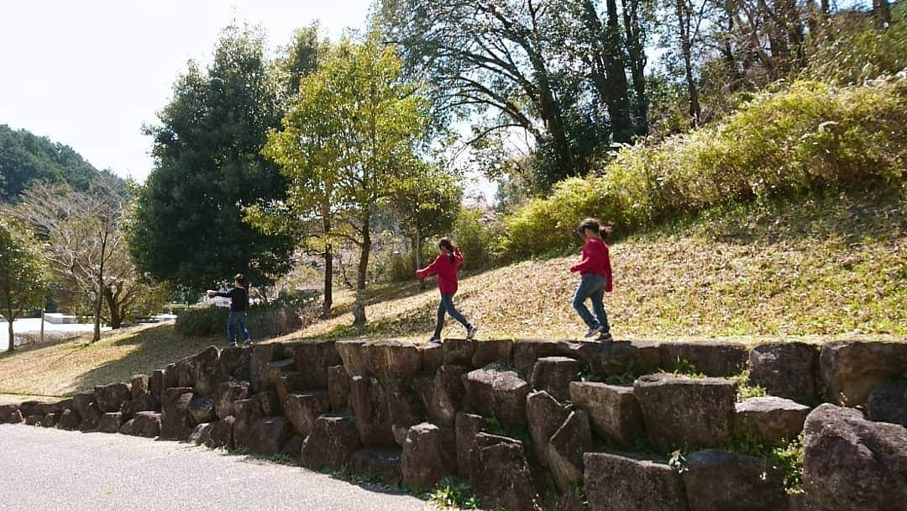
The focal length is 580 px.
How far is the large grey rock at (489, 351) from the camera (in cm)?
550.4
